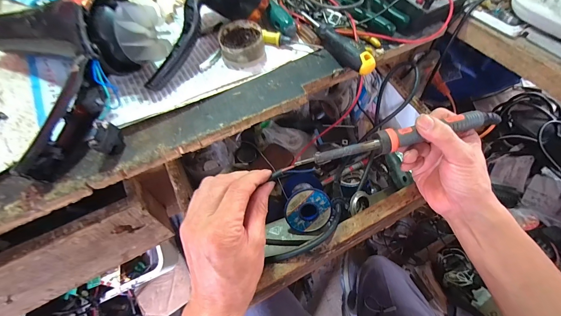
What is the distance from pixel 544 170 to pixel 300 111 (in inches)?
23.82

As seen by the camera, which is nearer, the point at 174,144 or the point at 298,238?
the point at 174,144

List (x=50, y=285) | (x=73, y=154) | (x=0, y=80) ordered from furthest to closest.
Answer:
(x=50, y=285) → (x=0, y=80) → (x=73, y=154)

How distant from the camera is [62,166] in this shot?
0.272 meters

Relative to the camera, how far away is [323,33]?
14.15 inches

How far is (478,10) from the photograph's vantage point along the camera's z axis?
394 millimetres

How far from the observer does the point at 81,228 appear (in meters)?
0.319

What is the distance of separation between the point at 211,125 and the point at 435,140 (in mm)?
240

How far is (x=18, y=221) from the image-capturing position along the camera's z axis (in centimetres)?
25.8

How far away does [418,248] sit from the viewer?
2.941 feet

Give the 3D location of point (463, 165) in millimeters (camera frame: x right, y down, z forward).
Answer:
(193, 8, 275)

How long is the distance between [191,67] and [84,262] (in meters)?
0.287

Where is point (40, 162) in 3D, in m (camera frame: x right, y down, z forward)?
(-0.214, 0.004, 0.256)

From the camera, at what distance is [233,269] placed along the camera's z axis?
0.767 feet

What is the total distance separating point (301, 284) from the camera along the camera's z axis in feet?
2.251

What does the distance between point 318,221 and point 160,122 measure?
23.4cm

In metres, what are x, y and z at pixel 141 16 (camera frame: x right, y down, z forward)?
(-0.143, -0.146, 0.287)

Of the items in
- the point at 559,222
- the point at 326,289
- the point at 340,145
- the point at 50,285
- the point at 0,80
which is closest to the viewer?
the point at 0,80

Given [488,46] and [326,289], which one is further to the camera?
[326,289]

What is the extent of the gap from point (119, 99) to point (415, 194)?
1.227 feet

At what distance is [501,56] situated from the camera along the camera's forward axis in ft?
1.264

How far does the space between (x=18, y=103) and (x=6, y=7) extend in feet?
0.736

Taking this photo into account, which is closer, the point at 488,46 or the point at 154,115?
the point at 154,115
